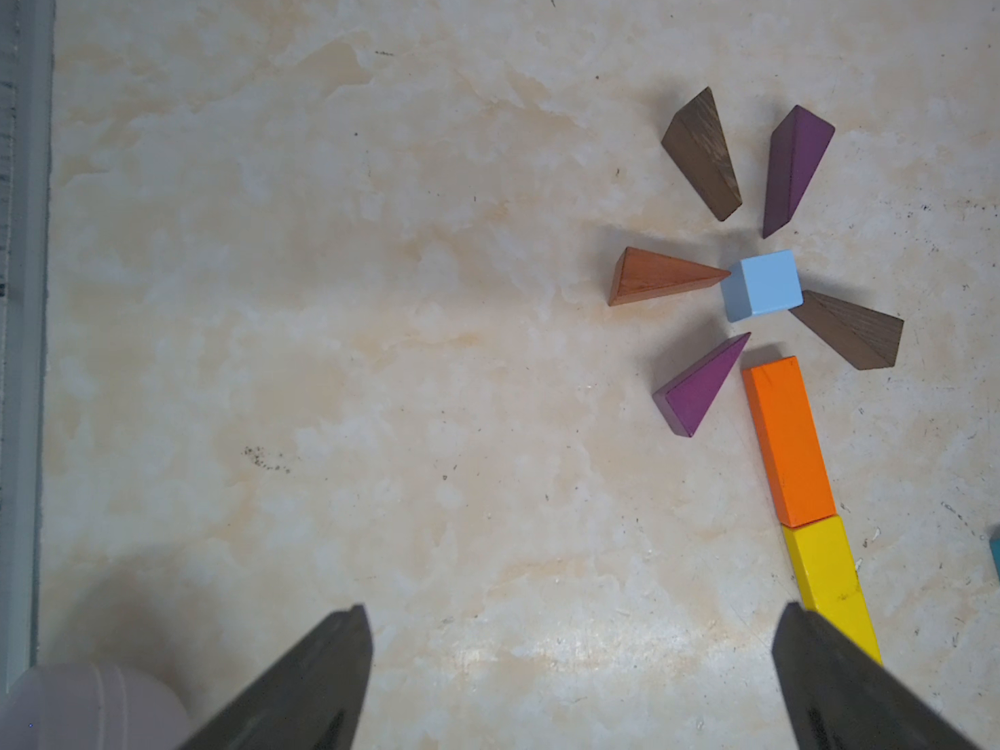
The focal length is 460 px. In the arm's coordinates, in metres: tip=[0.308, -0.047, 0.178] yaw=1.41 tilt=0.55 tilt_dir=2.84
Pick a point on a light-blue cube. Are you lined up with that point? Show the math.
Light-blue cube: pixel (763, 285)
Spot straight below the gripper: (534, 486)
Error right in the image ≈ 0.121 m
Error up in the image ≈ 0.104 m
Image right, in the arm's axes = (cos(yaw), sin(yaw)) = (cos(1.41), sin(1.41)) = (0.160, 0.987)
Image up, in the arm's axes = (-sin(yaw), cos(yaw)) = (-0.987, 0.160)
Move = error right × image right + error up × image up = 0.121 × (0.160, 0.987) + 0.104 × (-0.987, 0.160) = (-0.083, 0.136) m
New position = tip + move = (0.308, -0.047) + (-0.083, 0.136) = (0.225, 0.089) m
Distance to move = √((-0.083)² + 0.136²) = 0.159 m
Lined up (within 0.02 m)? 0.159 ≥ 0.02, so no
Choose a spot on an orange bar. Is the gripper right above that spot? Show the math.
Orange bar: pixel (789, 438)
Spot straight below the gripper: (534, 486)
Error right in the image ≈ 0.143 m
Error up in the image ≈ 0.025 m
Image right, in the arm's axes = (cos(yaw), sin(yaw)) = (cos(1.41), sin(1.41)) = (0.160, 0.987)
Image up, in the arm's axes = (-sin(yaw), cos(yaw)) = (-0.987, 0.160)
Move = error right × image right + error up × image up = 0.143 × (0.160, 0.987) + 0.025 × (-0.987, 0.160) = (-0.002, 0.145) m
New position = tip + move = (0.308, -0.047) + (-0.002, 0.145) = (0.306, 0.098) m
Distance to move = √((-0.002)² + 0.145²) = 0.145 m
Lined up (within 0.02 m)? 0.145 ≥ 0.02, so no
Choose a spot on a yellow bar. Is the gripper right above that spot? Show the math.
Yellow bar: pixel (827, 585)
Spot straight below the gripper: (534, 486)
Error right in the image ≈ 0.164 m
Error up in the image ≈ -0.051 m
Image right, in the arm's axes = (cos(yaw), sin(yaw)) = (cos(1.41), sin(1.41)) = (0.160, 0.987)
Image up, in the arm's axes = (-sin(yaw), cos(yaw)) = (-0.987, 0.160)
Move = error right × image right + error up × image up = 0.164 × (0.160, 0.987) + (-0.051) × (-0.987, 0.160) = (0.077, 0.154) m
New position = tip + move = (0.308, -0.047) + (0.077, 0.154) = (0.385, 0.107) m
Distance to move = √(0.077² + 0.154²) = 0.172 m
Lined up (within 0.02 m)? 0.172 ≥ 0.02, so no
